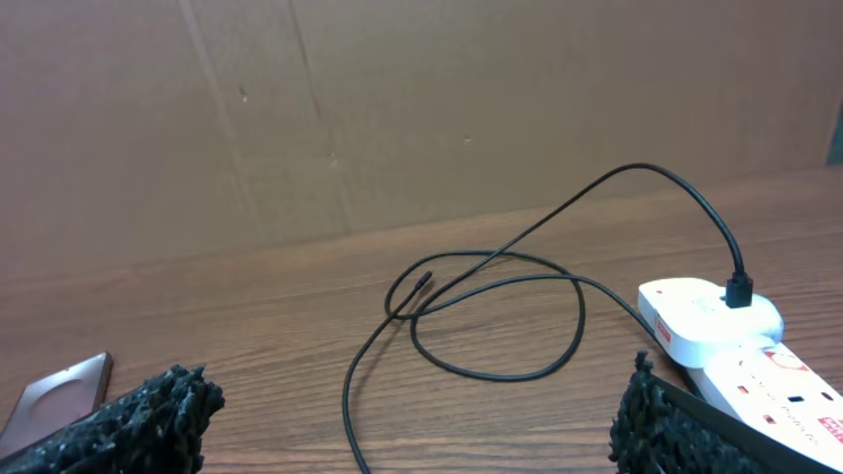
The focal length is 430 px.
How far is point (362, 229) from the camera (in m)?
0.660
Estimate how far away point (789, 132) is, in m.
0.566
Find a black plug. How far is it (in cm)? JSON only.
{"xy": [739, 285], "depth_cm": 28.1}
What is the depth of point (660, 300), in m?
0.338
